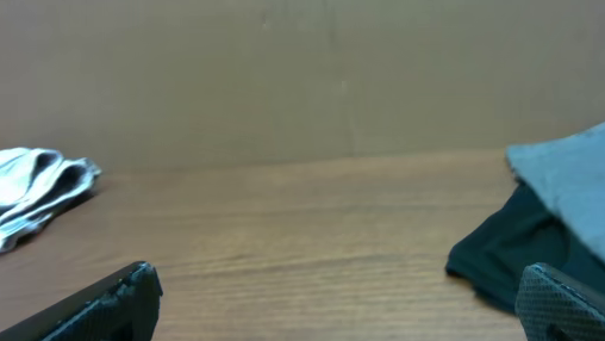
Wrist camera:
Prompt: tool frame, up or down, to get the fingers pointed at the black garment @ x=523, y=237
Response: Down.

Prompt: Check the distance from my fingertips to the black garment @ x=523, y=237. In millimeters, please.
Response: Roughly 338 millimeters.

